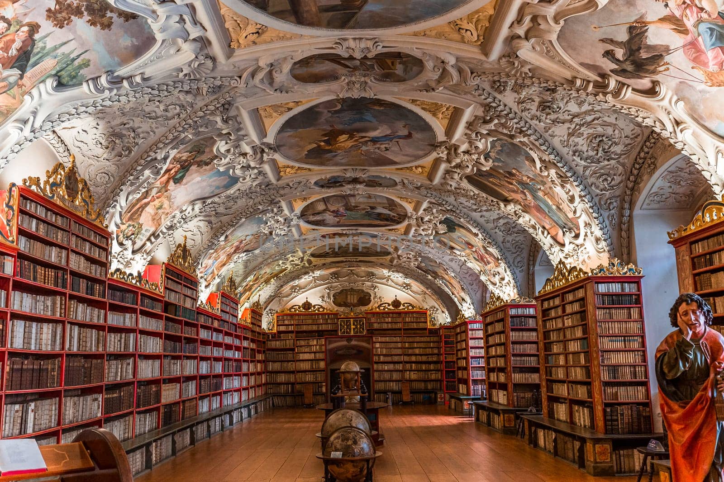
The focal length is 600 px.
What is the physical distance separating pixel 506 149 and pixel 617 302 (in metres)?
3.33

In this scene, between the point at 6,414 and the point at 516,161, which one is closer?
the point at 6,414

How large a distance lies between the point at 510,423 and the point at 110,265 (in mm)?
10627

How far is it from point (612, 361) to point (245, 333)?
53.0 feet

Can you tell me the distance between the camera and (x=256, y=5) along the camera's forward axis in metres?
6.91

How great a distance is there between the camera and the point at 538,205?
11.9 metres

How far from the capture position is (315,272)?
26531 millimetres

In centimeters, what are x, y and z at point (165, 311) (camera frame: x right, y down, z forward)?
(-445, 161, 1362)

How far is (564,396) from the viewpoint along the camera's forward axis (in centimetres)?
1209

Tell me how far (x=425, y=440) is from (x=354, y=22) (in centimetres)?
1027

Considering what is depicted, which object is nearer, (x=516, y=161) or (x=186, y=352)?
(x=516, y=161)

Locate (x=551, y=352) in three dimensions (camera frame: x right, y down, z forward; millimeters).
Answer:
(4103, 2407, 12992)

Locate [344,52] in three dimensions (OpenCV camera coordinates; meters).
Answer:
(-0.23, -2.52, 8.00)

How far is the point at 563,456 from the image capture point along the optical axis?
11070 mm

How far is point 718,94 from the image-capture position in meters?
6.80

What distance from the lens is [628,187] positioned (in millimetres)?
10164

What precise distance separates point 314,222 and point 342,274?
9.35m

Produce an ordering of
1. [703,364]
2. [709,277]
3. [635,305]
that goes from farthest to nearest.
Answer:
1. [635,305]
2. [709,277]
3. [703,364]

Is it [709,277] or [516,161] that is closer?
[709,277]

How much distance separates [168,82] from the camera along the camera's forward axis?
7.98m

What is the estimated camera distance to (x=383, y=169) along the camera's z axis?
1365 cm

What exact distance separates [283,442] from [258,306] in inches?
493

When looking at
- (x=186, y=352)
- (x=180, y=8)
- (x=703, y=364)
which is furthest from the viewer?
(x=186, y=352)
